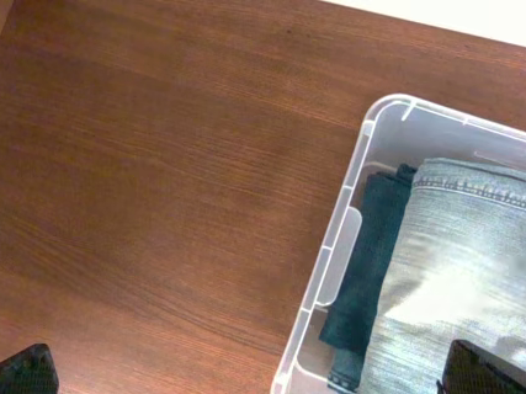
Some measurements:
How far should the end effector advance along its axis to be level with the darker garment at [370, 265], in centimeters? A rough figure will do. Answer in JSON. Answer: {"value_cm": 25}
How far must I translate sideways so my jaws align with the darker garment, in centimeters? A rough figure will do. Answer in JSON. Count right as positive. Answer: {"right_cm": 11}
